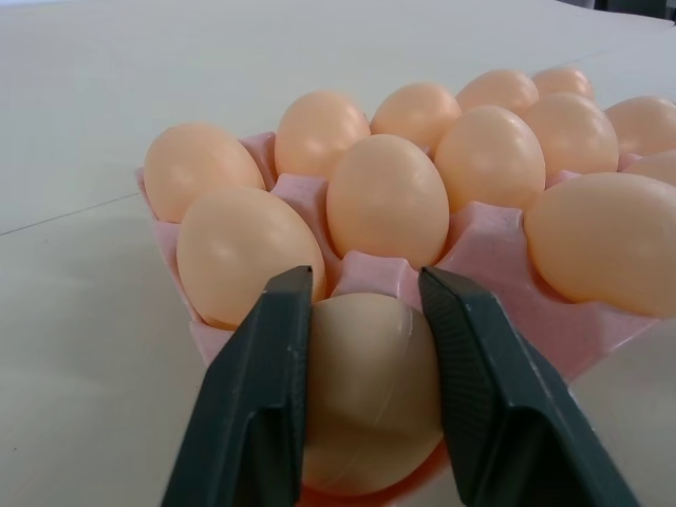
[INFO] pixel <435, 415> z-depth: 79 mm
[INFO] range pixel <337, 224> to pixel <435, 415>: 62 mm
[INFO] pixel <191, 418> / pixel <508, 75> distance: 165 mm
[INFO] nearer to lens (pixel <337, 224> / pixel <508, 75>): pixel <337, 224>
[INFO] depth to pixel <116, 407>: 122 mm
[INFO] sensor-to-pixel <73, 212> distance: 193 mm
[INFO] depth at pixel <191, 418>: 63 mm
[INFO] pixel <605, 141> range from camera: 144 mm
